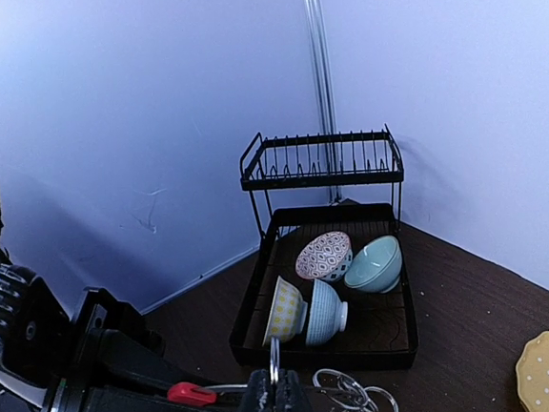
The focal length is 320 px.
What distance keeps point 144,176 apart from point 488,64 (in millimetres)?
691

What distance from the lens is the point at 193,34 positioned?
0.575m

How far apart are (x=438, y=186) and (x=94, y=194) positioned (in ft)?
2.353

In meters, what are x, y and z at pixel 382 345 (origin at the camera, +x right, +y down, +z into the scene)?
(0.175, 0.224, 0.469)

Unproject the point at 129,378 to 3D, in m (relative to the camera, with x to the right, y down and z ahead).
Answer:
(-0.065, 0.077, 0.122)

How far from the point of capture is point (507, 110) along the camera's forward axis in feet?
1.492

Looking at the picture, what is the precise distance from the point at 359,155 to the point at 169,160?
454 mm

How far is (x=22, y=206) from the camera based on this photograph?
480 mm

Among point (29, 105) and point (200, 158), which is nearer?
point (29, 105)

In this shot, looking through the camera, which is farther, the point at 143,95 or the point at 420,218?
the point at 420,218

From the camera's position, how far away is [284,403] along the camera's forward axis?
0.070 meters

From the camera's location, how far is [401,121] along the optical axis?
665mm

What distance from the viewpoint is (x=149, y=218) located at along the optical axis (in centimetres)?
65.2

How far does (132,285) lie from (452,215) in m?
0.735

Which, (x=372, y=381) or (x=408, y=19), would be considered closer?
(x=372, y=381)

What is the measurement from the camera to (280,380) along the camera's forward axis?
0.272ft

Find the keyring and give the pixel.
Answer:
[274, 356]

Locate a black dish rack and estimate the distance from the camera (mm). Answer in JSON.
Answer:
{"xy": [366, 331], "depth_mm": 502}

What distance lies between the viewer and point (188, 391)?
0.116m
